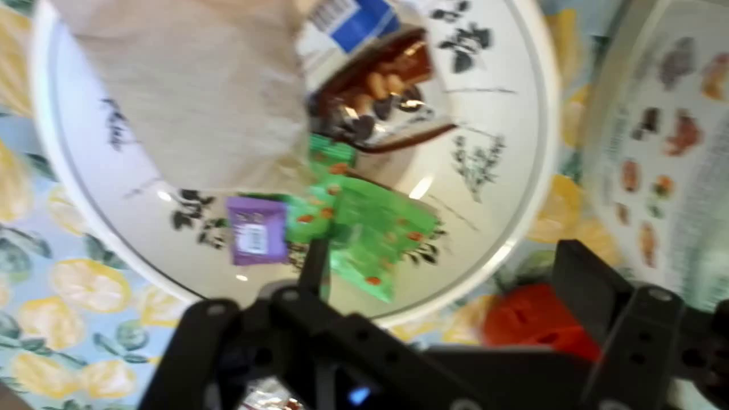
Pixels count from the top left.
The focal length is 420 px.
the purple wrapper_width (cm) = 4
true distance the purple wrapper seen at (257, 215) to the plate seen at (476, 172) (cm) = 18
